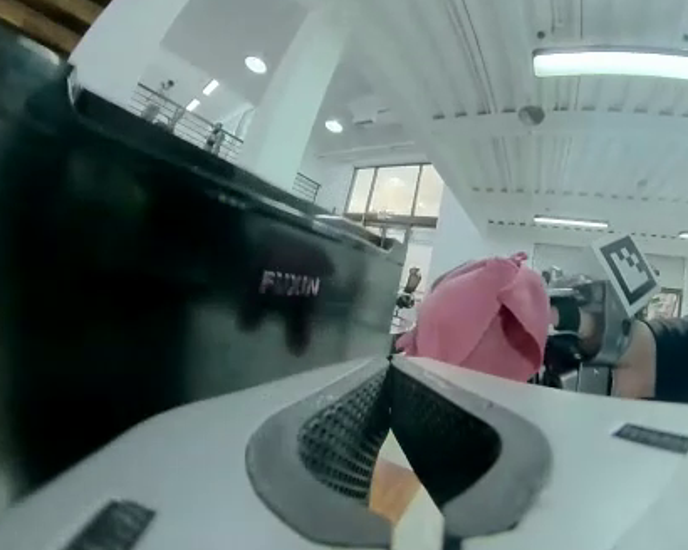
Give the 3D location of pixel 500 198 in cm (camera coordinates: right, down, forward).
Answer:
(252.6, -118.9, 347.6)

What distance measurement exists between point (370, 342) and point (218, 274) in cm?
21.7

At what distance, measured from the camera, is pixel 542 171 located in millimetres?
2487

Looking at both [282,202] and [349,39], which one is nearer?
[282,202]

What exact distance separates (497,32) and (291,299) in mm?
2100

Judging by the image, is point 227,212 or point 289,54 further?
point 289,54

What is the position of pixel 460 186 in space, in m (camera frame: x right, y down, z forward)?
(1.687, -1.264, 3.274)

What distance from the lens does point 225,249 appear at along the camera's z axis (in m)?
0.145

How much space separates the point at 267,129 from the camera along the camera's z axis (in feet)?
3.326

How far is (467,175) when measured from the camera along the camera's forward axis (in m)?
3.281

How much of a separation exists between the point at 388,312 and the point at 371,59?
1.928 metres

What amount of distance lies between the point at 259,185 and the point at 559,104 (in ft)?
8.647

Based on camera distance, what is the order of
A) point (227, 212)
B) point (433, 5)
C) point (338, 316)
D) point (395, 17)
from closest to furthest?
point (227, 212)
point (338, 316)
point (433, 5)
point (395, 17)

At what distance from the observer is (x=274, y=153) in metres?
1.058

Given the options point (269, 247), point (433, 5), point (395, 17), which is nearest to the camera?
point (269, 247)

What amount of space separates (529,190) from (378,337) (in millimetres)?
4096

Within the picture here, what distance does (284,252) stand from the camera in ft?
0.580

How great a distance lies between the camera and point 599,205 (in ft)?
8.390

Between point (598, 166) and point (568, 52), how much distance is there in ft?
6.944

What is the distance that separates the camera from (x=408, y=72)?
1689 mm

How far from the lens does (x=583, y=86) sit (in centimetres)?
108.6

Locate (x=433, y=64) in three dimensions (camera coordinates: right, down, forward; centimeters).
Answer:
(68.6, -170.1, 153.6)

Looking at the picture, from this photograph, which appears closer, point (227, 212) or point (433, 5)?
point (227, 212)
